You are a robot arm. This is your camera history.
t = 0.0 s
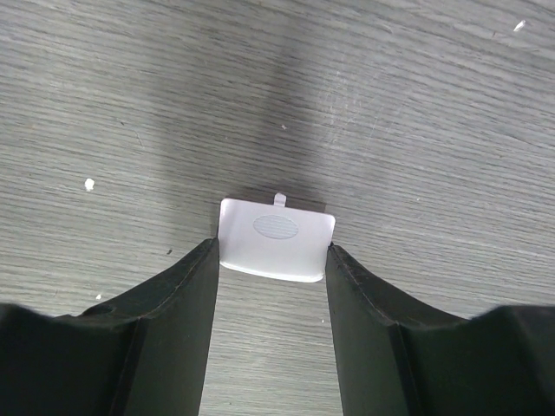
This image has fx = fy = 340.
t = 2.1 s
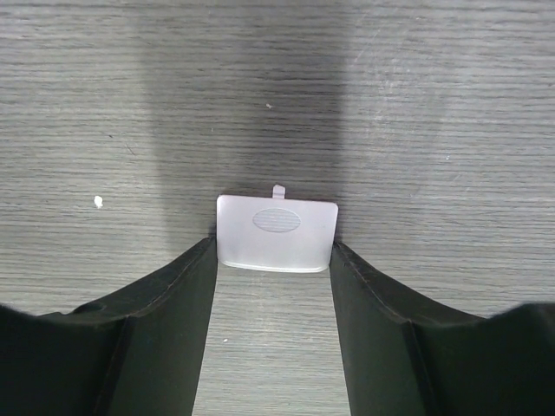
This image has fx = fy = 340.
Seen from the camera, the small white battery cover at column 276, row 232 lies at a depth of 0.140 metres.
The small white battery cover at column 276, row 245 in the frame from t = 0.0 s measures 0.046 metres across.
